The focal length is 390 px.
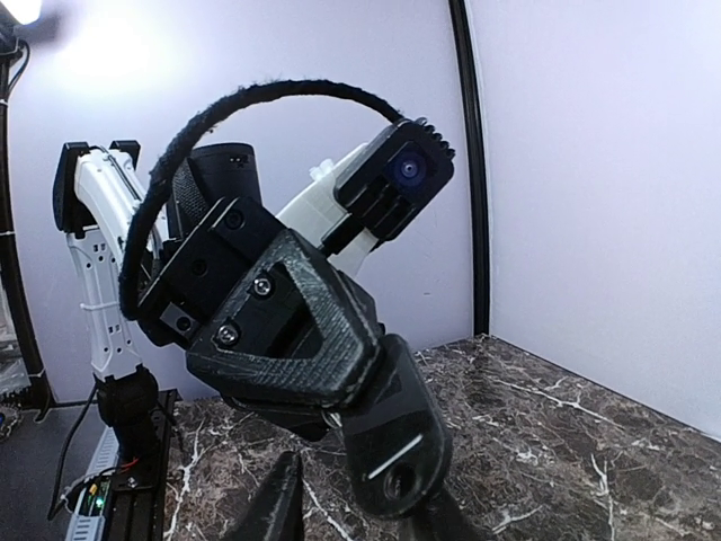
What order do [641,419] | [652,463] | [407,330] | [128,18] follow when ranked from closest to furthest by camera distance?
[652,463]
[641,419]
[128,18]
[407,330]

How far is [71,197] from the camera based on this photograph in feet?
1.158

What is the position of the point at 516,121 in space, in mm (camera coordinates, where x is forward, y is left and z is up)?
(729, -355, 320)

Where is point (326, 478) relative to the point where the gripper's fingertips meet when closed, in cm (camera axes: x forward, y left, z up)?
(35.1, 3.1, -21.1)

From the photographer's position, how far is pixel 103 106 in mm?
571

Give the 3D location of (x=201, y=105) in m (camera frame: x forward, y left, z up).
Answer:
(0.641, 0.278, 0.310)

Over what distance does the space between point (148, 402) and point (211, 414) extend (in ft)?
0.541

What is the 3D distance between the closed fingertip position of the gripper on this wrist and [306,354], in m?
0.041

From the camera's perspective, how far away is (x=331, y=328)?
9.7 centimetres

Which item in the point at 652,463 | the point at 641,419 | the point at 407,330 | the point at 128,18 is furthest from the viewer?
the point at 407,330

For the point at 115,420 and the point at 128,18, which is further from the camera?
the point at 128,18

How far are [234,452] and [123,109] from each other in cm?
62.1

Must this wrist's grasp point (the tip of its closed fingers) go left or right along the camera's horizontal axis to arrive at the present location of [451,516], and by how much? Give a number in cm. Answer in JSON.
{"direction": "right", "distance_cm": 1.9}

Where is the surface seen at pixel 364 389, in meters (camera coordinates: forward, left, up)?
(0.083, -0.003, -0.026)

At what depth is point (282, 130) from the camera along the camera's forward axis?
2.300 ft

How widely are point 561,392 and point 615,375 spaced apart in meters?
0.117

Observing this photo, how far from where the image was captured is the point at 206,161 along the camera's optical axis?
0.211 m

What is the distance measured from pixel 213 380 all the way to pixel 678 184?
63.3cm

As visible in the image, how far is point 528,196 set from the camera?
0.735m

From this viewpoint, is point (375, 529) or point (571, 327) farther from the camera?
point (571, 327)

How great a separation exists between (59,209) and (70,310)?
35.2 centimetres

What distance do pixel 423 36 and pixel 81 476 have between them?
1075 millimetres

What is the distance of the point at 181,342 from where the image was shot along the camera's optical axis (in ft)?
0.501

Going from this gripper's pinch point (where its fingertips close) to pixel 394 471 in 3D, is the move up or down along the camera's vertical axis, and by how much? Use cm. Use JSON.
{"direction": "up", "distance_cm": 1.6}

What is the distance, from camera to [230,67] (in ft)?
2.114

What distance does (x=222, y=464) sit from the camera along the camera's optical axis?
475 mm

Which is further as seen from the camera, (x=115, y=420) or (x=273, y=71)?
(x=273, y=71)
